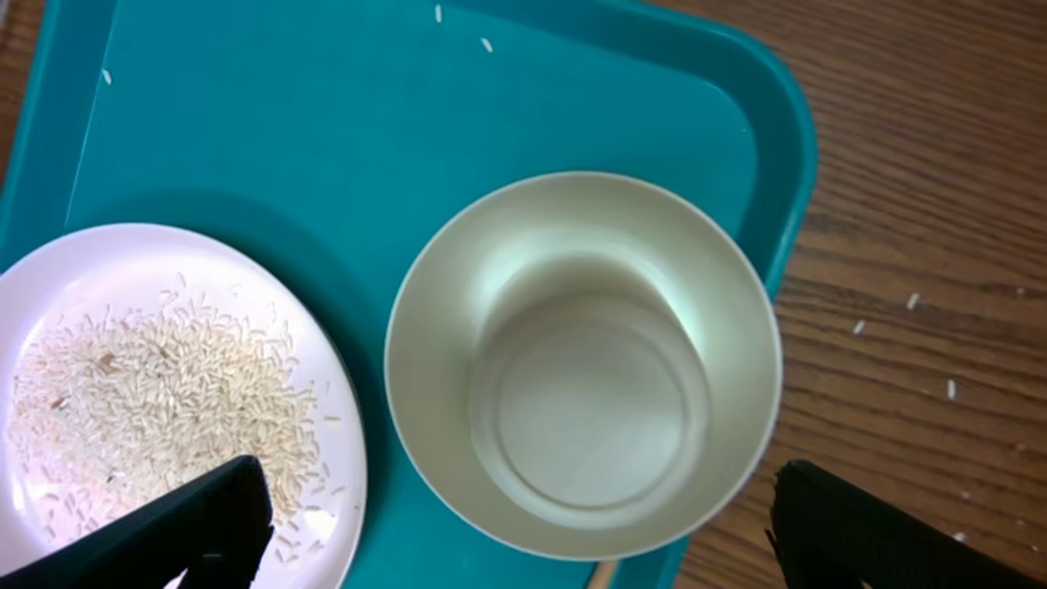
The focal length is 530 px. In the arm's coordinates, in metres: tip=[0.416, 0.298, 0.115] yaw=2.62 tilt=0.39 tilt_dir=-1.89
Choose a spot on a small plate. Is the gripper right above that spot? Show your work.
Small plate: pixel (103, 272)
Where the gripper would land: (528, 436)
Offset right in the image ≈ -0.186 m
Offset up in the image ≈ 0.036 m
Image right, in the arm's axes = (cos(yaw), sin(yaw)) = (cos(2.62), sin(2.62)) = (-0.867, 0.498)
Image up, in the arm's axes = (-sin(yaw), cos(yaw)) = (-0.498, -0.867)
Move = offset right * image right + offset up * image up = -0.186 * (-0.867, 0.498) + 0.036 * (-0.498, -0.867) = (0.143, -0.124) m
New position = tip + move = (0.416, 0.298) + (0.143, -0.124) = (0.559, 0.174) m
Length of the move = sqrt(0.143^2 + (-0.124)^2) = 0.189 m
Lined up (within 0.02 m)? 0.189 >= 0.02, so no
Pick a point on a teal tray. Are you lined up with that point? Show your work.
Teal tray: pixel (300, 128)
Where the gripper would land: (528, 436)
Offset right in the image ≈ -0.103 m
Offset up in the image ≈ 0.097 m
Image right, in the arm's axes = (cos(yaw), sin(yaw)) = (cos(2.62), sin(2.62)) = (-0.867, 0.498)
Image up, in the arm's axes = (-sin(yaw), cos(yaw)) = (-0.498, -0.867)
Move = offset right * image right + offset up * image up = -0.103 * (-0.867, 0.498) + 0.097 * (-0.498, -0.867) = (0.041, -0.135) m
New position = tip + move = (0.416, 0.298) + (0.041, -0.135) = (0.457, 0.163) m
Length of the move = sqrt(0.041^2 + (-0.135)^2) = 0.141 m
Lined up (within 0.02 m)? 0.141 >= 0.02, so no
